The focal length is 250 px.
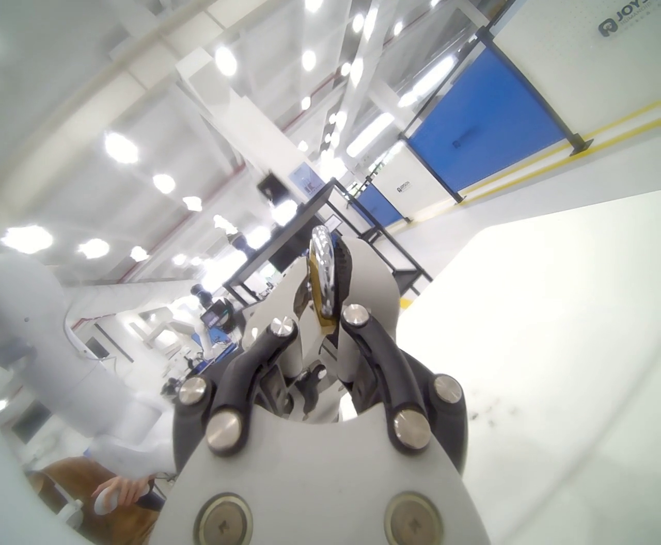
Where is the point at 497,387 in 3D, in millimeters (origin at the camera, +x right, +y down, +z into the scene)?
(198, 148, 287)

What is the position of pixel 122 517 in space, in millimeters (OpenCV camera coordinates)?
(-648, 788, 667)

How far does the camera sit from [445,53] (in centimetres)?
441.5

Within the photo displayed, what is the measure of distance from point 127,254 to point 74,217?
53.11 inches

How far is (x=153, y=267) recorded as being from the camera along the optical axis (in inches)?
179.46

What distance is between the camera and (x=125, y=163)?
2762 mm

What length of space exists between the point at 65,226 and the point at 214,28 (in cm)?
281.6

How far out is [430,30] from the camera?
4.031m

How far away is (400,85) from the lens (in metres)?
4.712

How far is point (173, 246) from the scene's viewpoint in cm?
460.7

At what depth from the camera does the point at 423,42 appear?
4184 millimetres

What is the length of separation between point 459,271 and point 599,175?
164.6 cm

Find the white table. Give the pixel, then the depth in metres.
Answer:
[543, 309], 0.321 metres

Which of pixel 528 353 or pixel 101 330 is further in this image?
pixel 101 330

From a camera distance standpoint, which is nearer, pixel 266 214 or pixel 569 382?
pixel 569 382

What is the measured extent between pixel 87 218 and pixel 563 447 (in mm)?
4303

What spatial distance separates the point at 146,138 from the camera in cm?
273.8

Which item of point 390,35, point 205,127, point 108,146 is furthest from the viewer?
point 390,35
